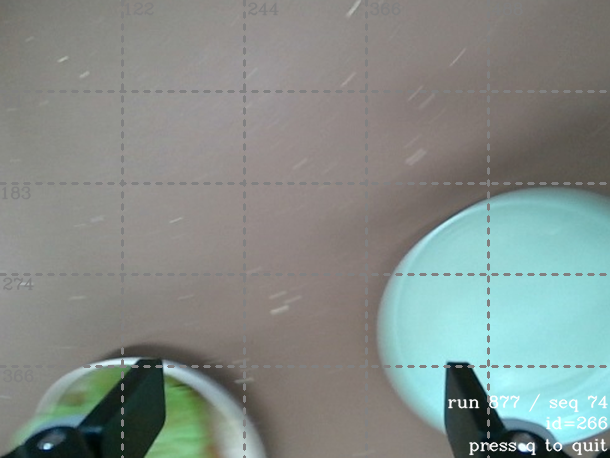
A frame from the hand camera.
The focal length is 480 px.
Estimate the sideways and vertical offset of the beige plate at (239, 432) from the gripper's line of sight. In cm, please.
7.4 cm to the left, then 16.9 cm down
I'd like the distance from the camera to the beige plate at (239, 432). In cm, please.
approximately 40.9 cm
